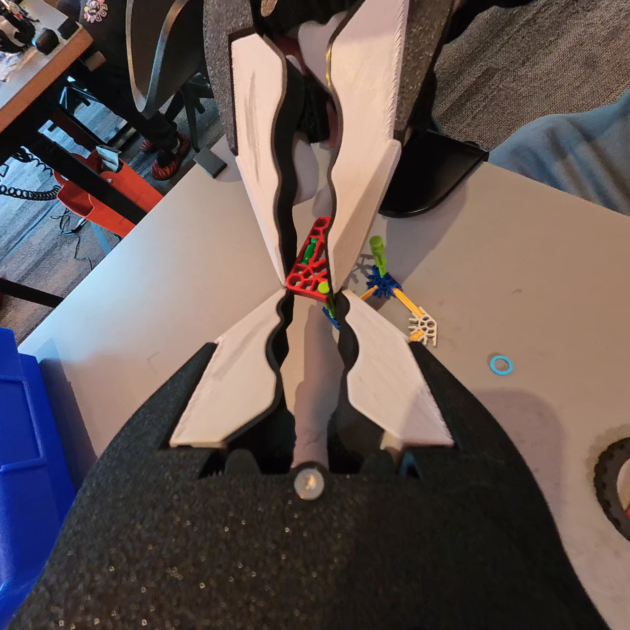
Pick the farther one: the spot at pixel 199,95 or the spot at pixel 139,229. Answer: the spot at pixel 199,95
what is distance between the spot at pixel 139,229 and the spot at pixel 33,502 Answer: roughly 225 mm
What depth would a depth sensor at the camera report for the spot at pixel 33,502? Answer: roughly 152 mm
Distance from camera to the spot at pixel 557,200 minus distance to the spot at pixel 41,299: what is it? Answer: roughly -865 mm
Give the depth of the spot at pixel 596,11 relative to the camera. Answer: roughly 998 mm
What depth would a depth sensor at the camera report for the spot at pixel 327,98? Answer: roughly 133 mm
